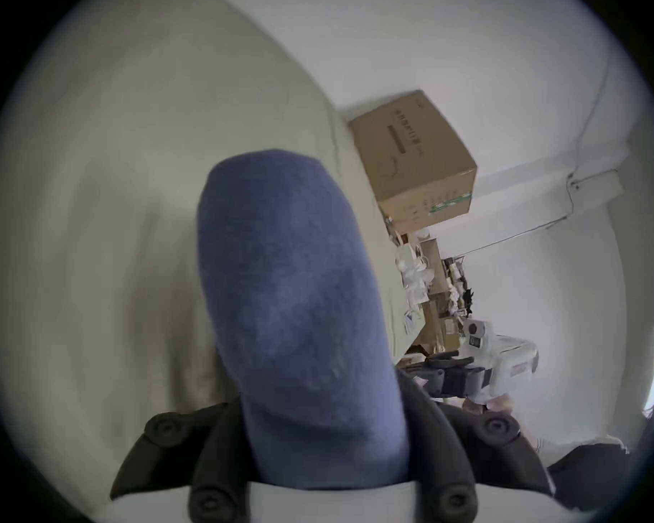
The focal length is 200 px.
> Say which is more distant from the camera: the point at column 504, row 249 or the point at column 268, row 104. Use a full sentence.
Between the point at column 504, row 249 and the point at column 268, row 104, the greater distance from the camera belongs to the point at column 504, row 249.
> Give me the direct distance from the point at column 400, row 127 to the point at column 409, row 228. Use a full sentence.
A straight line from the point at column 400, row 127 to the point at column 409, row 228 would be 60.2 cm long.
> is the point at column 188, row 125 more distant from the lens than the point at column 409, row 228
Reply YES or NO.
NO
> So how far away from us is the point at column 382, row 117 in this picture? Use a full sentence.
In camera coordinates, the point at column 382, row 117 has a depth of 92.5 cm.
